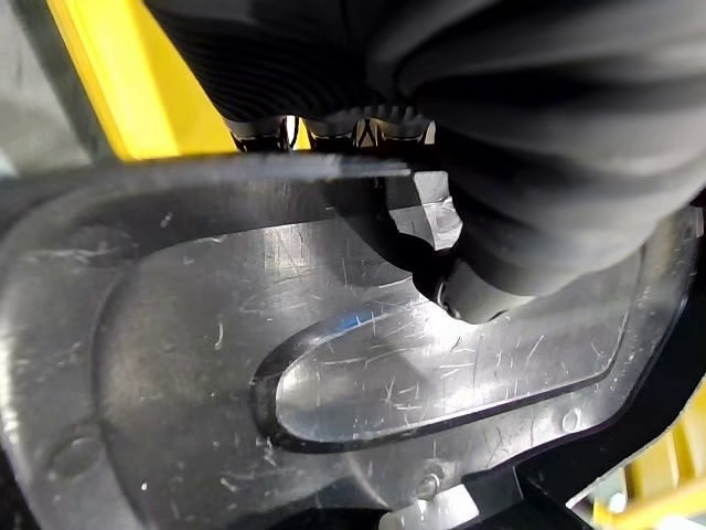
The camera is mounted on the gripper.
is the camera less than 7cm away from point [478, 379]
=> no
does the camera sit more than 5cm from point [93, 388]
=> yes
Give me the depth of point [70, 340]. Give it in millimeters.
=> It's 90mm away.
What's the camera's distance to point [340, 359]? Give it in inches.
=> Close to 5.1in.
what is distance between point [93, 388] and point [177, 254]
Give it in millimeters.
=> Around 44mm, point to point.
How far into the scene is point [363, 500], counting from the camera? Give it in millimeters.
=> About 151mm.
